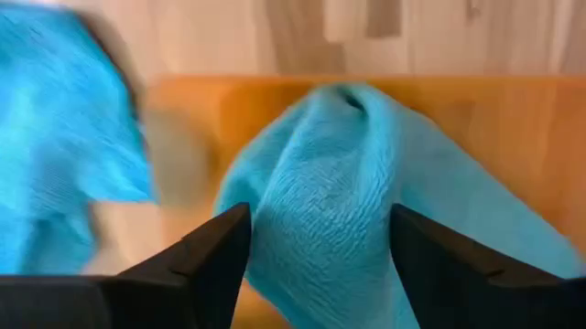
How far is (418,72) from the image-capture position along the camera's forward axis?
18.5cm

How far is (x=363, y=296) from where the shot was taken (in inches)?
4.45

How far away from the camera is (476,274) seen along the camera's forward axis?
61 millimetres

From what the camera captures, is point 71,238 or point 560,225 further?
point 71,238

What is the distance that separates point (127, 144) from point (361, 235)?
6.94 inches

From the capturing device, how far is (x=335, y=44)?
7.35 inches

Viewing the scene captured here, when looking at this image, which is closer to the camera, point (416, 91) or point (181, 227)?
point (416, 91)

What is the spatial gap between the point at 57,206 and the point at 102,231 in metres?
0.04

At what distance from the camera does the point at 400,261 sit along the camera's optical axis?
94mm

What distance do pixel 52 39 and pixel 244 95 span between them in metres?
0.13

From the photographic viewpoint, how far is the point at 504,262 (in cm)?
6.5

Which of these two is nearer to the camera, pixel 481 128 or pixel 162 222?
pixel 481 128

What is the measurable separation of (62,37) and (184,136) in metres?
0.10

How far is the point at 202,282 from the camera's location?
0.205 feet

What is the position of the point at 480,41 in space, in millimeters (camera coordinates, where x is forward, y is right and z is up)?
(175, 110, 75)

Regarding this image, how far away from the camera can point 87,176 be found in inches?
8.72

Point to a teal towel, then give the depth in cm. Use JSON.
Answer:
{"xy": [330, 210], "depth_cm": 10.5}

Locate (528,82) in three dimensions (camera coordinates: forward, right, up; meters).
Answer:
(0.176, 0.140, 0.051)
